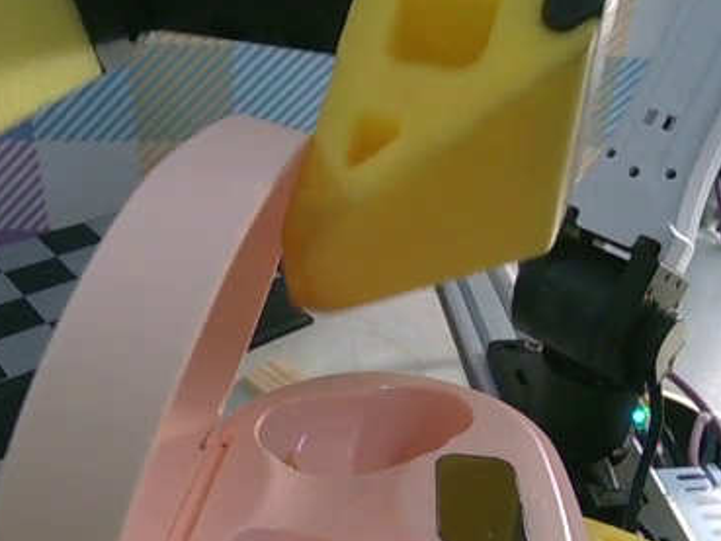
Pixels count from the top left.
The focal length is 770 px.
| estimated depth of the point at (284, 446) | 8.8 centimetres |
| range the point at (526, 454) to the point at (286, 491) | 2.6 centimetres |
| the point at (337, 540) z-depth | 6.9 centimetres |
